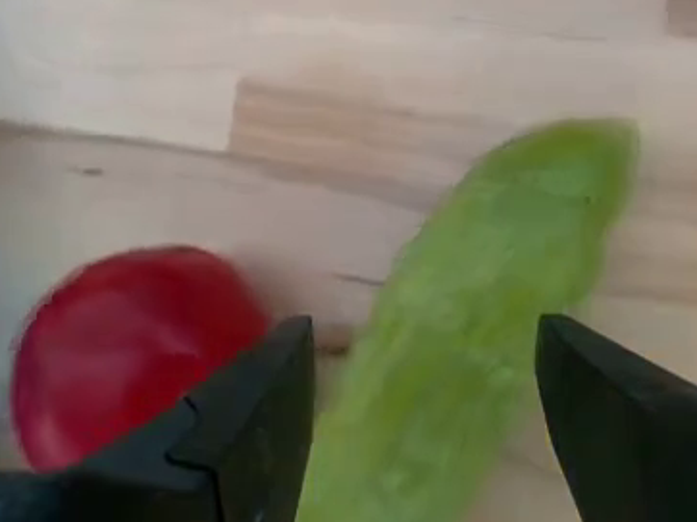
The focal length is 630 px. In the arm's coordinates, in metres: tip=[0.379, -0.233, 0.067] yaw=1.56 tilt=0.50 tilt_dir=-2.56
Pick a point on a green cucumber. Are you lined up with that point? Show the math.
Green cucumber: at (466, 351)
Spot straight below the gripper: (456, 325)
Error right in the image: about 0.002 m
Error up in the image: about -0.006 m
Image right, in the arm's axes = (cos(yaw), sin(yaw)) = (cos(1.56), sin(1.56)) = (0.011, 1.000)
Image up, in the arm's axes = (-sin(yaw), cos(yaw)) = (-1.000, 0.011)
Move = error right * image right + error up * image up = 0.002 * (0.011, 1.000) + (-0.006) * (-1.000, 0.011) = (0.006, 0.002) m
Target = tip + move = (0.379, -0.233) + (0.006, 0.002) = (0.385, -0.231) m
Distance to move = sqrt(0.006^2 + 0.002^2) = 0.006 m
Lined up (within 0.02 m)? 0.006 < 0.02, so yes
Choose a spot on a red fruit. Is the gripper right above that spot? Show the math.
Red fruit: at (131, 361)
Spot straight below the gripper: (456, 325)
Error right in the image: about -0.072 m
Error up in the image: about -0.009 m
Image right, in the arm's axes = (cos(yaw), sin(yaw)) = (cos(1.56), sin(1.56)) = (0.011, 1.000)
Image up, in the arm's axes = (-sin(yaw), cos(yaw)) = (-1.000, 0.011)
Move = error right * image right + error up * image up = -0.072 * (0.011, 1.000) + (-0.009) * (-1.000, 0.011) = (0.008, -0.072) m
Target = tip + move = (0.379, -0.233) + (0.008, -0.072) = (0.387, -0.305) m
Distance to move = sqrt(0.008^2 + (-0.072)^2) = 0.072 m
Lined up (within 0.02 m)? 0.072 >= 0.02, so no
